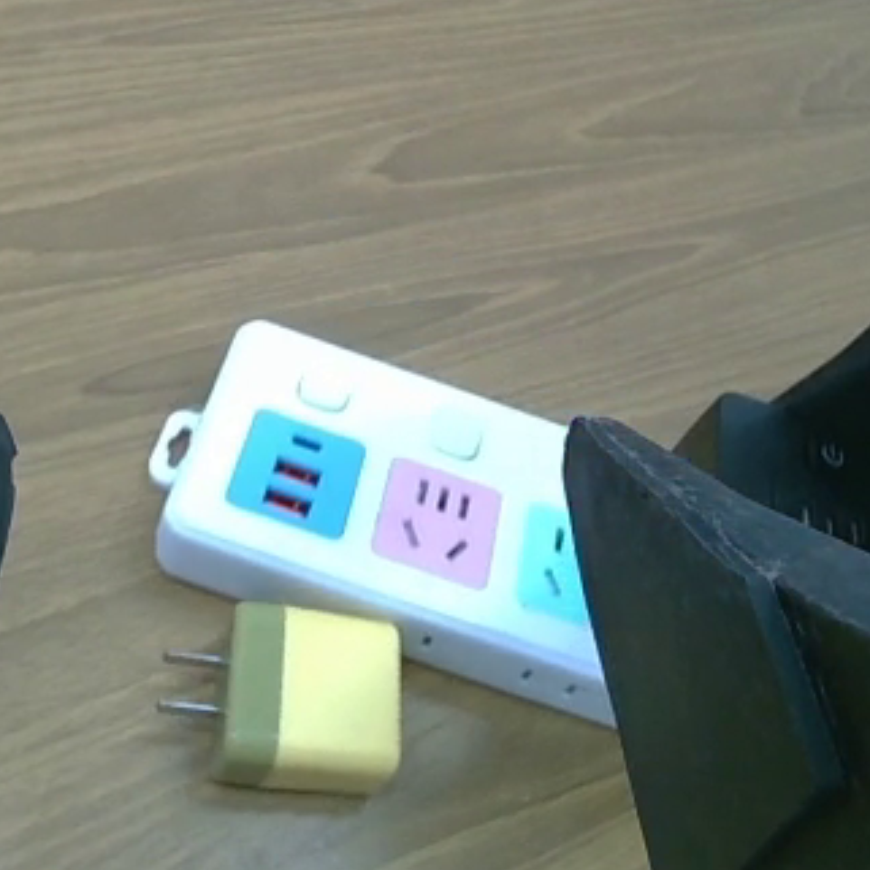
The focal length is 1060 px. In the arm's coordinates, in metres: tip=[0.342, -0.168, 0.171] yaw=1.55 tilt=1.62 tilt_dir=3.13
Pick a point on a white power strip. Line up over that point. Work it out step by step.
White power strip: pixel (350, 483)
Where the gripper would land: (177, 802)
Gap right in the picture ≈ 0.038 m
Gap up in the picture ≈ 0.077 m
Picture right, in the arm's axes = (cos(yaw), sin(yaw)) = (cos(1.55), sin(1.55)) = (0.021, 1.000)
Picture up, in the arm's axes = (-sin(yaw), cos(yaw)) = (-1.000, 0.021)
Move = gap right × picture right + gap up × picture up = 0.038 × (0.021, 1.000) + 0.077 × (-1.000, 0.021) = (-0.076, 0.040) m
New position = tip + move = (0.342, -0.168) + (-0.076, 0.040) = (0.266, -0.128) m
Length of the move = √((-0.076)² + 0.040²) = 0.086 m
Lined up before moving (within 0.02 m)? 0.086 ≥ 0.02, so no
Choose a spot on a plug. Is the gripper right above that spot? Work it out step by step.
Plug: pixel (307, 714)
Where the gripper would land: (177, 802)
Gap right in the picture ≈ 0.029 m
Gap up in the picture ≈ 0.015 m
Picture right, in the arm's axes = (cos(yaw), sin(yaw)) = (cos(1.55), sin(1.55)) = (0.021, 1.000)
Picture up, in the arm's axes = (-sin(yaw), cos(yaw)) = (-1.000, 0.021)
Move = gap right × picture right + gap up × picture up = 0.029 × (0.021, 1.000) + 0.015 × (-1.000, 0.021) = (-0.014, 0.029) m
New position = tip + move = (0.342, -0.168) + (-0.014, 0.029) = (0.328, -0.139) m
Length of the move = √((-0.014)² + 0.029²) = 0.032 m
Lined up (within 0.02 m)? 0.032 ≥ 0.02, so no
